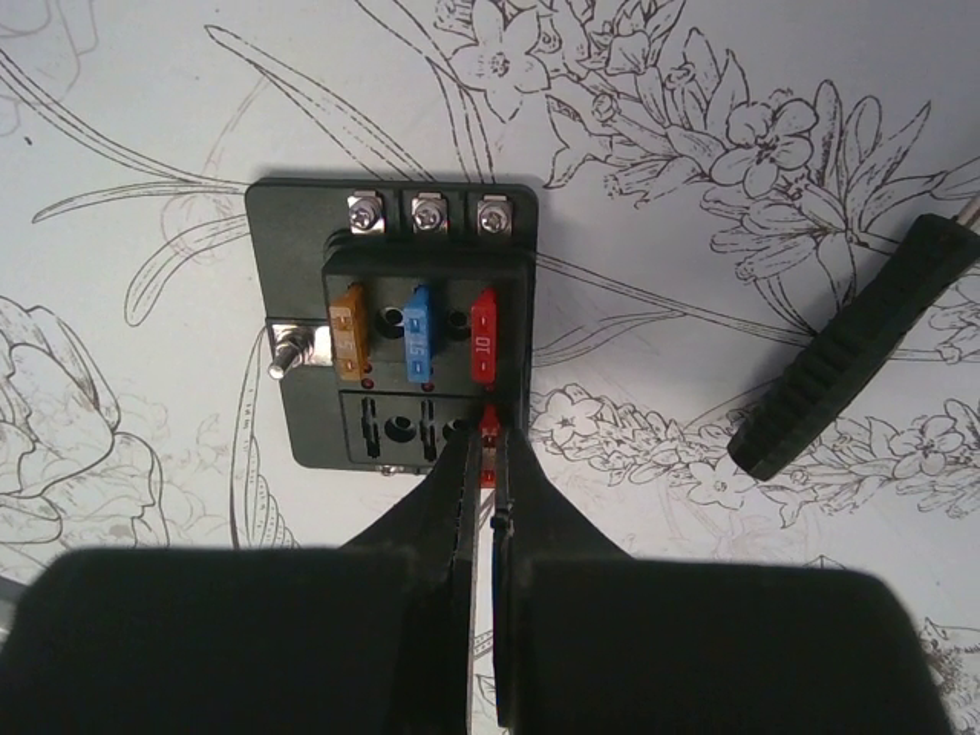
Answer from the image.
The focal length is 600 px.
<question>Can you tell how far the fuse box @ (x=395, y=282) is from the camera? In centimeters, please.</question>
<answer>roughly 14.0 centimeters</answer>
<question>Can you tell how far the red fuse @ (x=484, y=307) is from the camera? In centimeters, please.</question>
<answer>roughly 13.5 centimeters</answer>
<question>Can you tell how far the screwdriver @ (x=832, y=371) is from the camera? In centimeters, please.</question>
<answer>roughly 14.2 centimeters</answer>
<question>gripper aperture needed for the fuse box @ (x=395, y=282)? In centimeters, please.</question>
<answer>roughly 7.0 centimeters</answer>
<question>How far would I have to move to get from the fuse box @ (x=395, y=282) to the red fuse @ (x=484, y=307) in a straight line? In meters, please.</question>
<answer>roughly 0.022 meters</answer>
